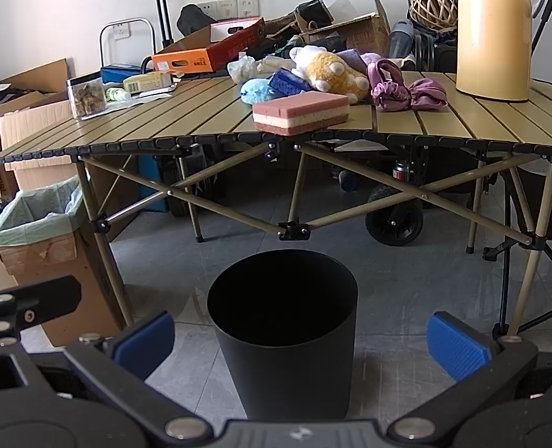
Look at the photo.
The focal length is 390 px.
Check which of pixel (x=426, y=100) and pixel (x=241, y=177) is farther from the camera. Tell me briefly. Pixel (x=241, y=177) is the farther one.
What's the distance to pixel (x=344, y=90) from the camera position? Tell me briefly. Roughly 54.2cm from the viewpoint.
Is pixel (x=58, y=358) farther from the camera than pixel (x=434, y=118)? Nope
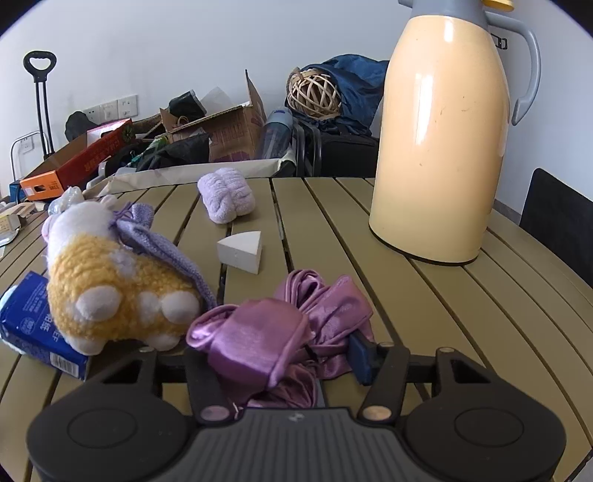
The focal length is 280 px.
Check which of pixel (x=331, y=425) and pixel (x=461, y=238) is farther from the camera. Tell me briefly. Pixel (x=461, y=238) is the farther one.
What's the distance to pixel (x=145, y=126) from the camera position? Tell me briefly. Roughly 74.1cm from the viewpoint.
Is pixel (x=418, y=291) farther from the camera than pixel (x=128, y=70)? Nope
